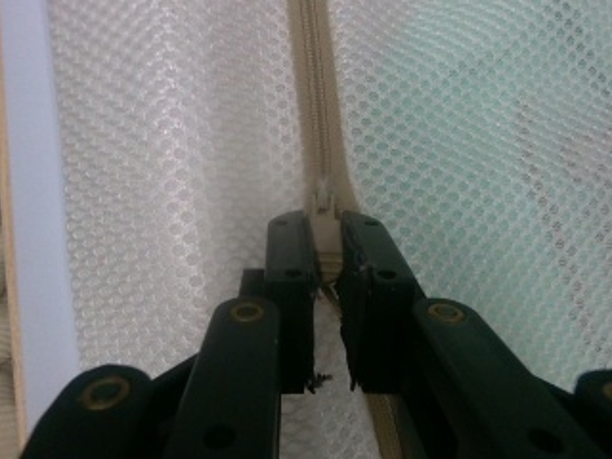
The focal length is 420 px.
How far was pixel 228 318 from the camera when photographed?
0.225ft

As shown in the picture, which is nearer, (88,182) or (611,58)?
(88,182)

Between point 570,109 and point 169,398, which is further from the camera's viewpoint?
point 570,109

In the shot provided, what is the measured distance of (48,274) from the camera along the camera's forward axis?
0.118 m

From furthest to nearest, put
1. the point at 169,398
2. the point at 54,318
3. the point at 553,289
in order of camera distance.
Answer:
the point at 553,289 > the point at 54,318 > the point at 169,398

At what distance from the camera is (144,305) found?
123mm

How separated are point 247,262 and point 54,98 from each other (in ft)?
0.265

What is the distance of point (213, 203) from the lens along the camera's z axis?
4.85 inches

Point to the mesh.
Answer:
(488,144)

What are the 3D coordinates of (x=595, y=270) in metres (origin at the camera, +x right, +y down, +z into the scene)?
(0.096, 0.014, 0.144)

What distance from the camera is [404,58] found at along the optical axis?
0.468 feet

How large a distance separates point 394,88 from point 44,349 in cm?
13.5

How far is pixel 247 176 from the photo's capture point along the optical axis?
121 millimetres

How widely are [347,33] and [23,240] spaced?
11.6 cm

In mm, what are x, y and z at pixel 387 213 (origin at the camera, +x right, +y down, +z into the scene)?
(24, -5, 126)

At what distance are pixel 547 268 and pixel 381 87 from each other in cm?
8.2

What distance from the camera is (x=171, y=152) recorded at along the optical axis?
0.421ft

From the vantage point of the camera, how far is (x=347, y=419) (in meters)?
0.097
